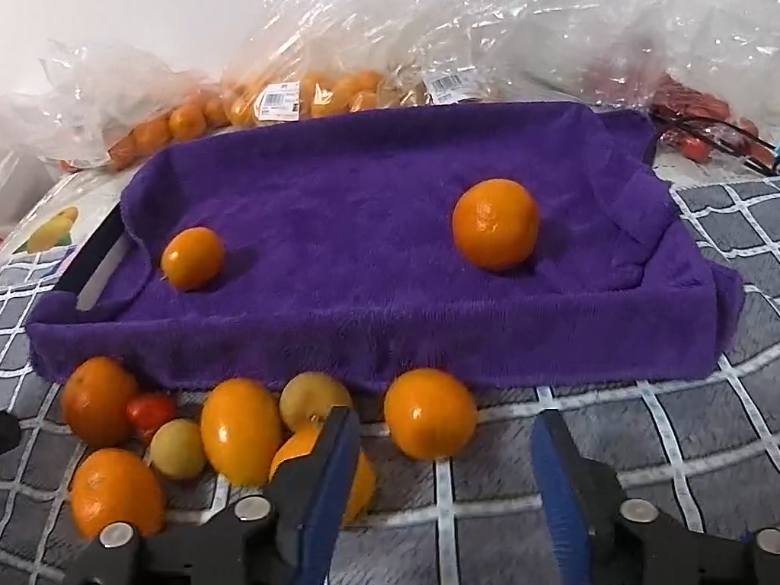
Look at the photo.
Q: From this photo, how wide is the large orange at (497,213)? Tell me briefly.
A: It measures about 1.6 inches.
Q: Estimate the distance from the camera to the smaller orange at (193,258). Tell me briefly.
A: Approximately 8.6 inches.
